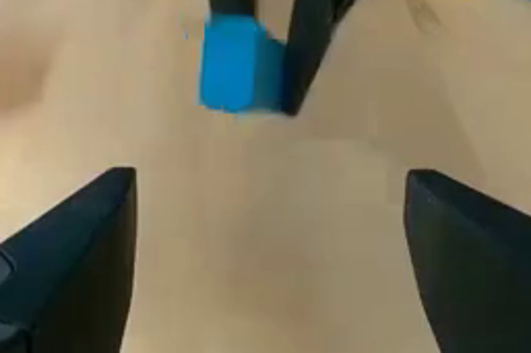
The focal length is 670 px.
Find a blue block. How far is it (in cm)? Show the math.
Location: (240, 50)
Edge pixels: (238, 113), (247, 16)
Apparent size = √((247 − 238)² + (113 − 16)²) = 97 px
True size ≈ 2.9 cm
Depth = focal length × true size / apparent size = 670 × 2.9 / 97 = 20.0 cm
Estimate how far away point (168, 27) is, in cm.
42.6
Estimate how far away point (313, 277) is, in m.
0.278
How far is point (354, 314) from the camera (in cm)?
26.5
